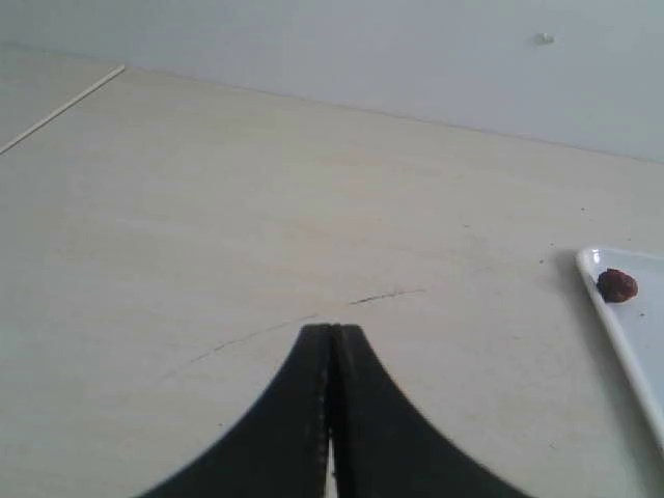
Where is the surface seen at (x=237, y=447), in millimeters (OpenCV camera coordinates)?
(-13, 30, 69)

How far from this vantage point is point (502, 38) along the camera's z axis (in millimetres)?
601

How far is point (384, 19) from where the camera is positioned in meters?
0.605

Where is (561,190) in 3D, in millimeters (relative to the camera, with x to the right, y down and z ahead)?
(254, -39, 565)

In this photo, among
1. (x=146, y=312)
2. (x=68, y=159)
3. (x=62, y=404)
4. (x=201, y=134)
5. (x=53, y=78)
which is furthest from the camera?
(x=53, y=78)

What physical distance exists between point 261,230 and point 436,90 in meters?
0.335

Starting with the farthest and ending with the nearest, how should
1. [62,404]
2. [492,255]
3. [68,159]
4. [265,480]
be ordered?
[68,159] > [492,255] > [62,404] > [265,480]

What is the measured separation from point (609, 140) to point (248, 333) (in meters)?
0.546

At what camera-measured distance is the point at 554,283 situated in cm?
42.9

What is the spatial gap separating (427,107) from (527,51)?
131mm

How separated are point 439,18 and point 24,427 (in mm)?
556

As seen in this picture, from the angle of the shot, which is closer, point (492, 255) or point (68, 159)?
point (492, 255)

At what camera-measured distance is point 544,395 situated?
333 mm

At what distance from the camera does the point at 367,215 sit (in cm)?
47.9

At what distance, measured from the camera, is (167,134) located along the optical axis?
0.560 metres

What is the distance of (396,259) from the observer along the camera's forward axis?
1.408 feet

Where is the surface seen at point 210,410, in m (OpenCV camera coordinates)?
(-0.069, 0.106, 0.295)

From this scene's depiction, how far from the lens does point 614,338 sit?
1.232 ft

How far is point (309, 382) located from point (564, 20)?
0.618 meters

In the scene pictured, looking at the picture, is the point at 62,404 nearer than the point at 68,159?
Yes

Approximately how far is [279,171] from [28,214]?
0.224 metres

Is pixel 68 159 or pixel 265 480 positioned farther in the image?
pixel 68 159

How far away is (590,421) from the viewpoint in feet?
1.056
